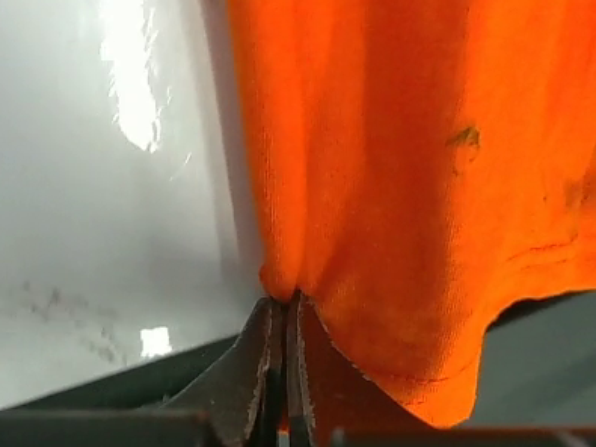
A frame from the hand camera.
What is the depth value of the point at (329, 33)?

Somewhere near 4.8 inches.

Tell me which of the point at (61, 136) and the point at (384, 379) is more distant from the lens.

The point at (384, 379) is the more distant one.

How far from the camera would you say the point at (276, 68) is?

The camera is 4.6 inches from the point at (276, 68).

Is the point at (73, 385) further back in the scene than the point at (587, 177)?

No

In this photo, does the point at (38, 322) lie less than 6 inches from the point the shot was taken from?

Yes

